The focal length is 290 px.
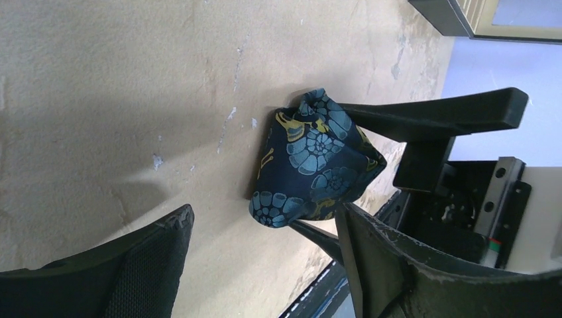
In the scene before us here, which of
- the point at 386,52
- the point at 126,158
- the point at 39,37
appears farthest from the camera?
the point at 386,52

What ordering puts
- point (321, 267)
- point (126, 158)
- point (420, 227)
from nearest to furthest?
point (126, 158)
point (420, 227)
point (321, 267)

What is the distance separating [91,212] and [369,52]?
0.286m

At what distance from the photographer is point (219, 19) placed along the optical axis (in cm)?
15.0

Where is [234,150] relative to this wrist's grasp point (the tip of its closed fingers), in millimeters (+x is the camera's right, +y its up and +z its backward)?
(-26, 33, -38)

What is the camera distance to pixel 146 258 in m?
0.097

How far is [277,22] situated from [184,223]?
13.6 cm

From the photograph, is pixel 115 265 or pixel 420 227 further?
pixel 420 227

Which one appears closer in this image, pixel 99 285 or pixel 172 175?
pixel 99 285

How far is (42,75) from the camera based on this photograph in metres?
0.100

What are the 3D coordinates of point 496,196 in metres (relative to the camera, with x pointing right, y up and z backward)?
(0.116, -0.019, -0.155)

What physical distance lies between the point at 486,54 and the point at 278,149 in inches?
26.32

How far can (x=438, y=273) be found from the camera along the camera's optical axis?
6.3cm

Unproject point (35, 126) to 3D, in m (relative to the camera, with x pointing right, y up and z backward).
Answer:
(-0.092, 0.013, -0.103)

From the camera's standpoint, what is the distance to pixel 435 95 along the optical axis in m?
0.616

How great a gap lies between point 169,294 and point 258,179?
9.5cm

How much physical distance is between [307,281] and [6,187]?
30.9cm

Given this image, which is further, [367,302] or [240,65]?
[240,65]

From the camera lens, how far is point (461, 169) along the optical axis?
0.192 metres

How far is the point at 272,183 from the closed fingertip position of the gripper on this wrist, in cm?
4.0

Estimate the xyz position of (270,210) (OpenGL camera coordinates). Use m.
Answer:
(-0.009, -0.032, -0.186)

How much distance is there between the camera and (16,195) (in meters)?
0.105

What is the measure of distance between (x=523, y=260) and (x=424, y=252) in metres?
0.100

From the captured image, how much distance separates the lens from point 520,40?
1.607ft

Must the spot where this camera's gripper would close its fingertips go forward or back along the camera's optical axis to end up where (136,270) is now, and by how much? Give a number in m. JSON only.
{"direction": "back", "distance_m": 0.057}

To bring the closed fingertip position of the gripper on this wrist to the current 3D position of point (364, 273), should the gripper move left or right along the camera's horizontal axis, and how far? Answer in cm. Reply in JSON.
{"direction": "right", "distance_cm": 4.0}

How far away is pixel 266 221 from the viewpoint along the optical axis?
7.38 inches
